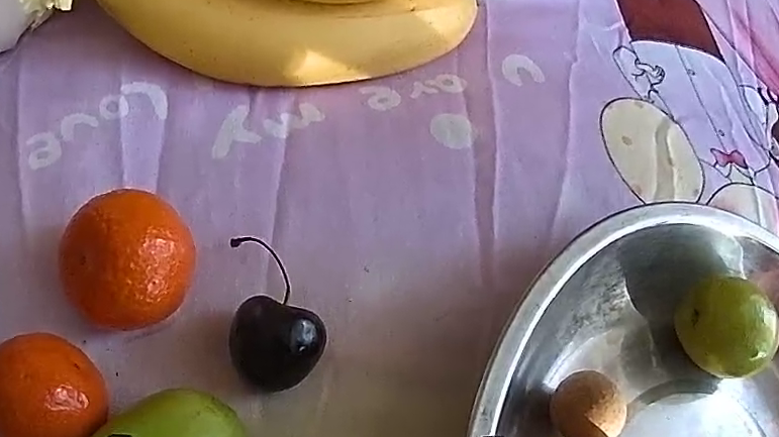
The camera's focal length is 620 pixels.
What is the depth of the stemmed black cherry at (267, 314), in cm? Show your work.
Actual span ~ 2.4 cm
Opposite edges: (235, 314), (319, 316)
Span in the image = sqrt((319 - 235)**2 + (316 - 314)**2) = 84 px
Distance = focal length * actual span / span in the image = 620 * 2.4 / 84 = 17.7 cm
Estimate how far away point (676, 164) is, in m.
0.24
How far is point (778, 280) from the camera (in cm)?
20.5
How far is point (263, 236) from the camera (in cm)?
20.1
